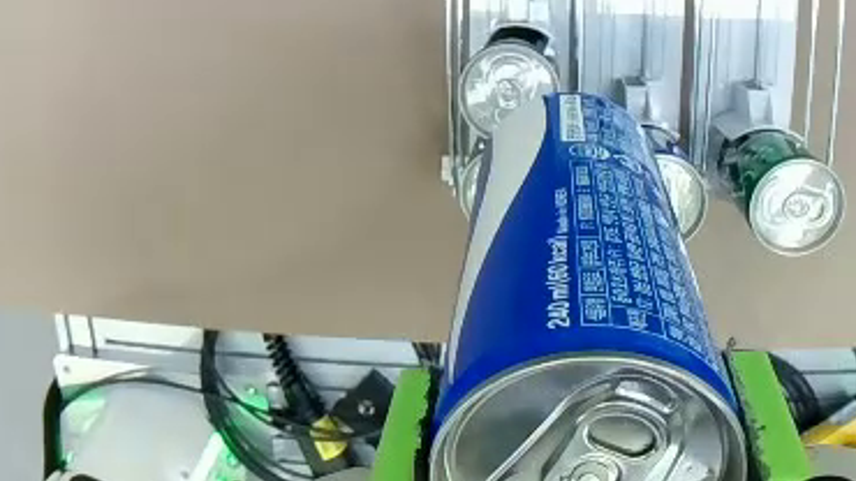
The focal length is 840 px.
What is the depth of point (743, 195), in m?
0.44
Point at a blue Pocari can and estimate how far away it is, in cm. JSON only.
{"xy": [586, 449], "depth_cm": 12.1}
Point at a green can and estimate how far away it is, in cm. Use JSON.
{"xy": [783, 188], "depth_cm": 41.3}
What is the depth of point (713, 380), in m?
0.12
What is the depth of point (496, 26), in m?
0.53
